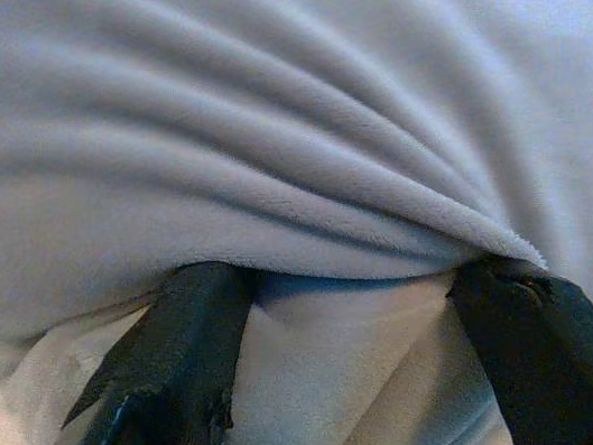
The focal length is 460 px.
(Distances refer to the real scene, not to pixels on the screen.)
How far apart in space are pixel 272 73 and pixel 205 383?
0.056 m

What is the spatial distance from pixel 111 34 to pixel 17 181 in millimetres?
34

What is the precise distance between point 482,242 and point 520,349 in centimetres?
2.1

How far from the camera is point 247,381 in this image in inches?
3.47

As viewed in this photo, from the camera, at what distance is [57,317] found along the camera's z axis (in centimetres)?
9.9

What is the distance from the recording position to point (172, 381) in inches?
2.41

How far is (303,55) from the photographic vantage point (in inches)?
3.47

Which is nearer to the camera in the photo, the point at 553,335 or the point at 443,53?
the point at 553,335

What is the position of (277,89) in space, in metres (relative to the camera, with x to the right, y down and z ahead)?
(-0.003, -0.025, 0.086)

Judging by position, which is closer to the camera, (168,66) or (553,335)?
(553,335)

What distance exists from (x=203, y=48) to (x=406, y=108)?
40 mm

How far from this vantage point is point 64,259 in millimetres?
92

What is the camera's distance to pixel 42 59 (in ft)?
0.293

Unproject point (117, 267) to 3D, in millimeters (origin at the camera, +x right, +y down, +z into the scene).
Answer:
(-34, 9, 89)

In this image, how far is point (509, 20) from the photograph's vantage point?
98mm

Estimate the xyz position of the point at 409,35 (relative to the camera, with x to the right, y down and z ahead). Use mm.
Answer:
(23, -38, 93)

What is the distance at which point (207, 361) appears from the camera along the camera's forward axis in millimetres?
73

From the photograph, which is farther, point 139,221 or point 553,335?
point 139,221

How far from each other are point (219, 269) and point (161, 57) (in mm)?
41

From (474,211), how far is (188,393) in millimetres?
61

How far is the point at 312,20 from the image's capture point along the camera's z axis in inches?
3.55
